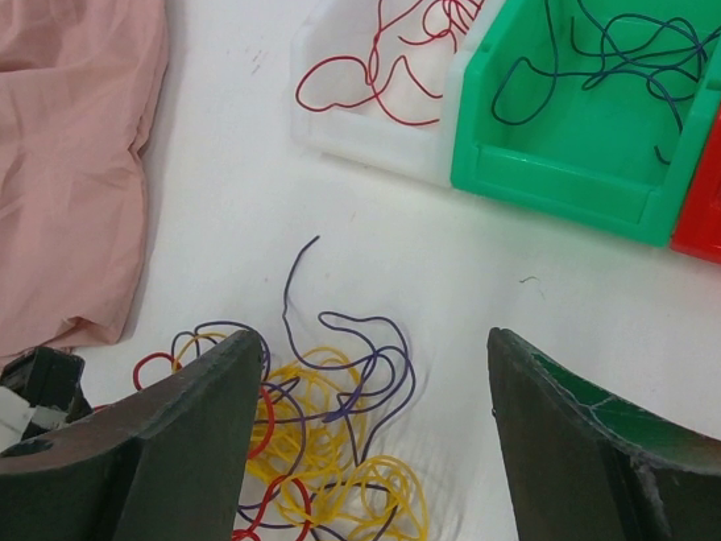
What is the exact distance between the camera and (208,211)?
1.390 ft

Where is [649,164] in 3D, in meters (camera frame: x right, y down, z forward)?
(0.167, -0.061, 0.323)

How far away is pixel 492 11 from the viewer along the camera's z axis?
0.313 metres

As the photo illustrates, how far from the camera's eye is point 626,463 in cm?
6.6

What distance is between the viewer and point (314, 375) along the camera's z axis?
0.334 m

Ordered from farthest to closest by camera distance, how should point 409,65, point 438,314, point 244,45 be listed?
1. point 244,45
2. point 409,65
3. point 438,314

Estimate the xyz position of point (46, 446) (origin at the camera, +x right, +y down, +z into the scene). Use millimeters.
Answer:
(-42, 24, 77)

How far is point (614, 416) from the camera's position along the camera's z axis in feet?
0.283

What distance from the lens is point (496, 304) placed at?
1.048 ft

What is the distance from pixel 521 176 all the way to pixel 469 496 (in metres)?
0.168

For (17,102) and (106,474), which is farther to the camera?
(17,102)

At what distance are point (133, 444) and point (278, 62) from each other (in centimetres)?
44.4

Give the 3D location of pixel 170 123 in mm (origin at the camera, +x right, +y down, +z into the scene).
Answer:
(-159, -124, 484)

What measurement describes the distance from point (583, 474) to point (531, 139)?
0.300 metres

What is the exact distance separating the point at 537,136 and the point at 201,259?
0.240 metres

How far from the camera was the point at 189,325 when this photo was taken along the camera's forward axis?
383 mm

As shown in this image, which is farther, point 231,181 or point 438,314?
point 231,181

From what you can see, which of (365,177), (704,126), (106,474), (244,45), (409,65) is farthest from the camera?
(244,45)

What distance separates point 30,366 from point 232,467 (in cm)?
12.2

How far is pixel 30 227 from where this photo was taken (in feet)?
1.543

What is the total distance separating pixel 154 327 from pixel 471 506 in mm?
238

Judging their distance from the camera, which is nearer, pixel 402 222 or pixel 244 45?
pixel 402 222

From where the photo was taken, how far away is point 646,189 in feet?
0.891
